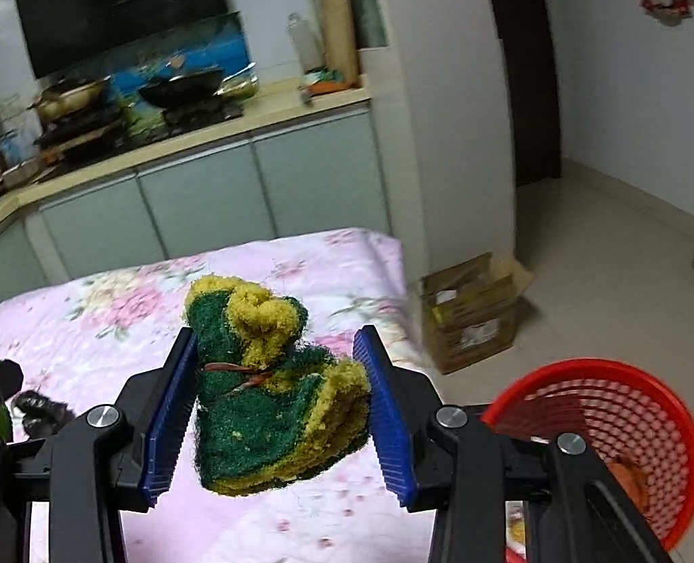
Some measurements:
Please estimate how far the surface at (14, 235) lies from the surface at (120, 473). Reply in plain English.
As the crow flies, the surface at (14, 235) to the surface at (120, 473) is 135 centimeters.

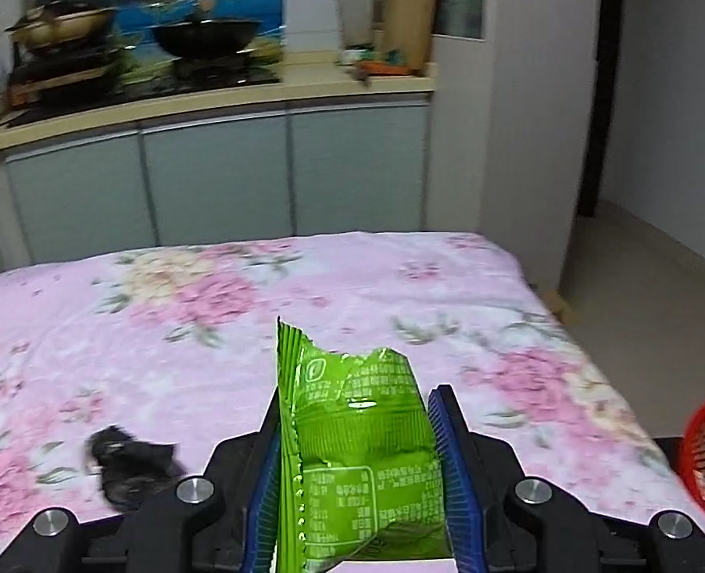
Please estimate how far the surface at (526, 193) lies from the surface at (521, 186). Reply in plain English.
As the crow flies, the surface at (526, 193) to the surface at (521, 186) is 3 centimeters.

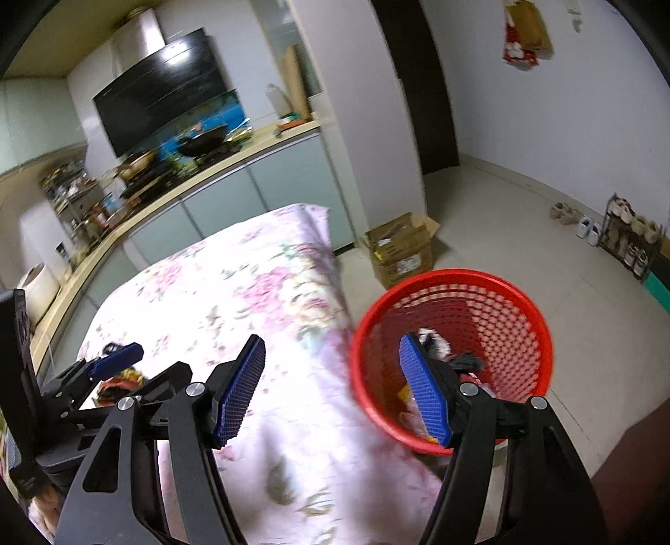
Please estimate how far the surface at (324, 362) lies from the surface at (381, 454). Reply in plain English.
As the crow flies, the surface at (324, 362) to the surface at (381, 454) is 10 centimeters.

